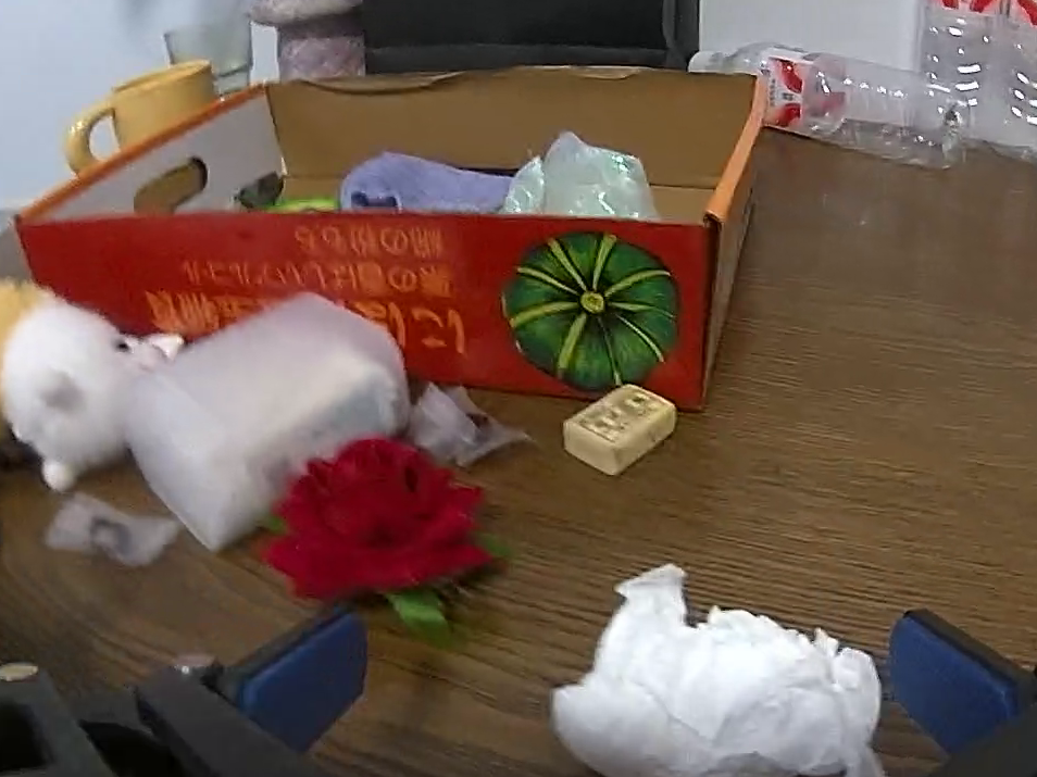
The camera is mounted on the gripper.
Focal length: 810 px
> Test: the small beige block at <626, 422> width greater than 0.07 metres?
no
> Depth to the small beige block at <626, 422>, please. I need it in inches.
Estimated at 10.1 inches.
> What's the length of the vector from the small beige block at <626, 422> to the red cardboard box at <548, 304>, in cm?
Roughly 4.7 centimetres.
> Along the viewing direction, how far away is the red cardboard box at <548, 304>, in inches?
10.4 inches or so.
